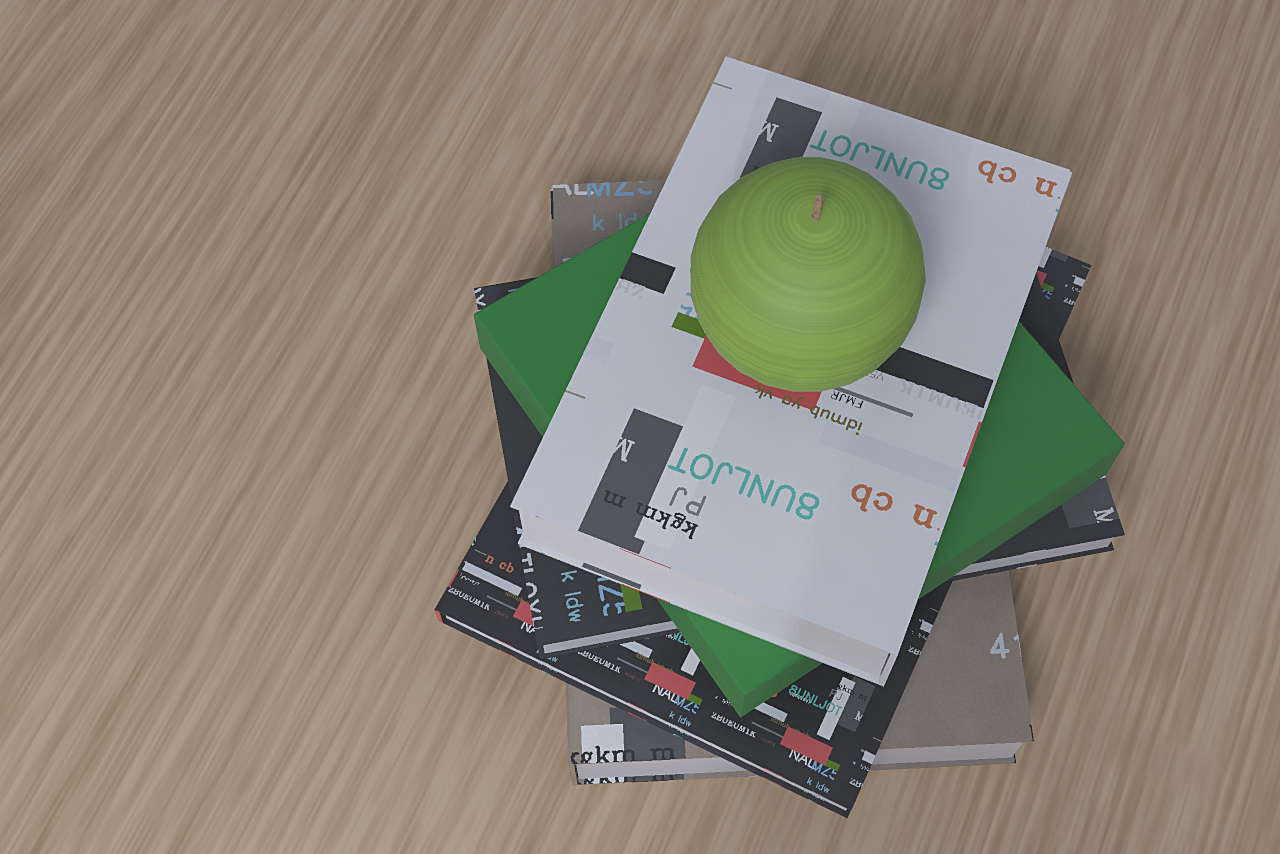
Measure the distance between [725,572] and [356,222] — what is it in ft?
0.908

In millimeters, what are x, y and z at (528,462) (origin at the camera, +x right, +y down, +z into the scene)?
(-39, 13, 595)

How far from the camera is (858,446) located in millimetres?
530

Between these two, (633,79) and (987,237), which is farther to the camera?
(633,79)

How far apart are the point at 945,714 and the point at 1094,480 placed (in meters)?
0.096

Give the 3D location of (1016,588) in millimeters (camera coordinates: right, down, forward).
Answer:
(143, 61, 639)

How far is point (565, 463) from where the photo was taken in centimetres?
52.8

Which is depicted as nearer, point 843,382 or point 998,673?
point 843,382

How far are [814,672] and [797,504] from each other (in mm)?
83

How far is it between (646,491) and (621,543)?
1.9cm

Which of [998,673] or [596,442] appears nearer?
[596,442]

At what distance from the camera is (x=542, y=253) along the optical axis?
0.702m

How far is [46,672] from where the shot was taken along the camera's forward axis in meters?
0.628

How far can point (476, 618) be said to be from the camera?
58.8cm

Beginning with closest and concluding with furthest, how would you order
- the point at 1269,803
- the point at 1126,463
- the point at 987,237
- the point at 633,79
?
the point at 987,237, the point at 1269,803, the point at 1126,463, the point at 633,79

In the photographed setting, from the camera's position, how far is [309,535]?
65.0 cm

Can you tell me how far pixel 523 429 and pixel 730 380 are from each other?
0.309ft

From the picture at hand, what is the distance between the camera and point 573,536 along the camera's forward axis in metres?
0.531

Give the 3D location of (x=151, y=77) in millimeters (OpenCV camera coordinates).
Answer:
(-215, -154, 741)

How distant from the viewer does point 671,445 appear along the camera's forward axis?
0.531 meters

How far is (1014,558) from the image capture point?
0.588 m

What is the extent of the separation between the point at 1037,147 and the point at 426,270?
26.6 centimetres

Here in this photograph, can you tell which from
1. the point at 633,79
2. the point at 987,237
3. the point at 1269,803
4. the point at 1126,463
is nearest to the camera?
the point at 987,237
